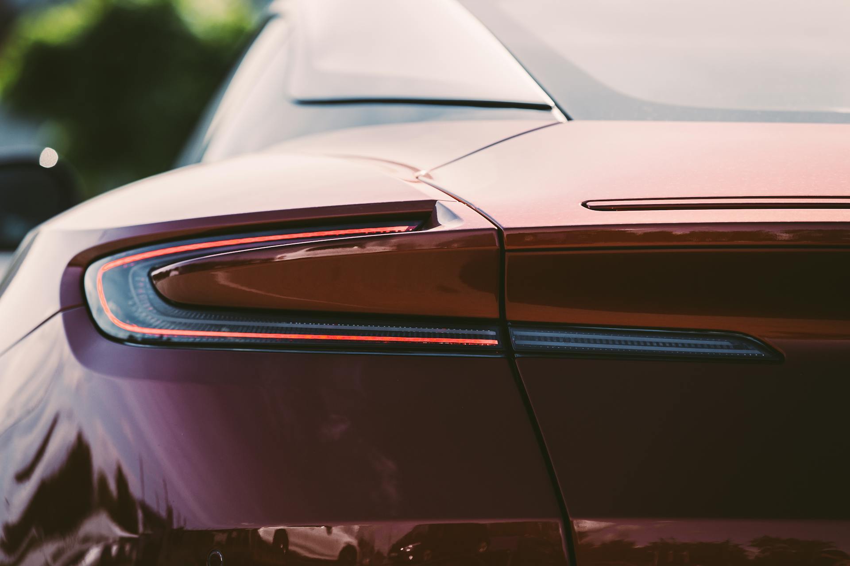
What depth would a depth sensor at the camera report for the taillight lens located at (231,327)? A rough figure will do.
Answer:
Roughly 93 cm
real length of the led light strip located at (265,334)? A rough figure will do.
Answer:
Roughly 34 cm
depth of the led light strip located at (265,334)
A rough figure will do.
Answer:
Roughly 92 cm
